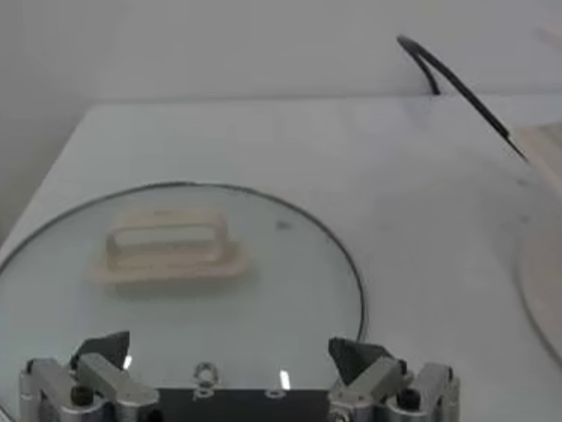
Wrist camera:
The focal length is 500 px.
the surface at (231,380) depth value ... 29.7 centimeters
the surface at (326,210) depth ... 45.4 centimeters
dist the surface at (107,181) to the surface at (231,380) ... 26.5 centimeters
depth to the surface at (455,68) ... 66.2 centimeters
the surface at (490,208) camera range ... 46.7 centimeters
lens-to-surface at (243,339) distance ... 32.1 centimeters
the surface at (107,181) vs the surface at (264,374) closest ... the surface at (264,374)
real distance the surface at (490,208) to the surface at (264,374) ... 27.2 centimeters
